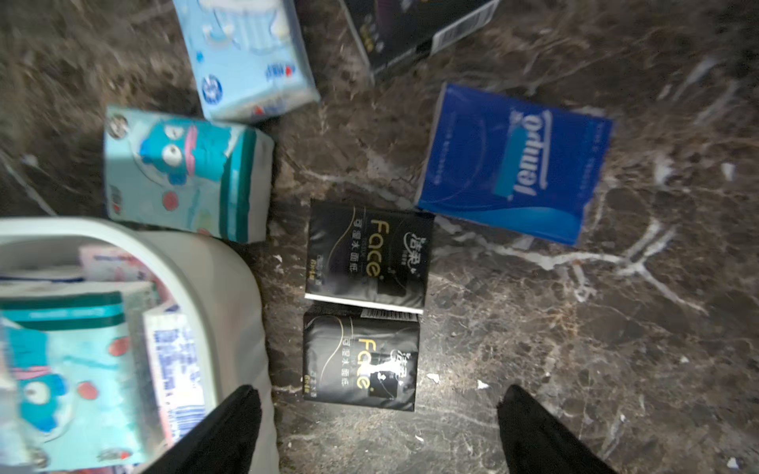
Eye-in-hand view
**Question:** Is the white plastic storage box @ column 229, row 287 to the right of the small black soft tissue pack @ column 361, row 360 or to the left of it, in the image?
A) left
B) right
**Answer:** A

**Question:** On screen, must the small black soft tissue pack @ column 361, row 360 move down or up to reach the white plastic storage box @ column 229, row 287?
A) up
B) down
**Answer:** A

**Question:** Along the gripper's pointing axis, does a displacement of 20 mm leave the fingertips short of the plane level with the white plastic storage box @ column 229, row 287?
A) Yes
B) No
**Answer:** A

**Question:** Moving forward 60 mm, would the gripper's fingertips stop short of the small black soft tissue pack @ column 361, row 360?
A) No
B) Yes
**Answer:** A

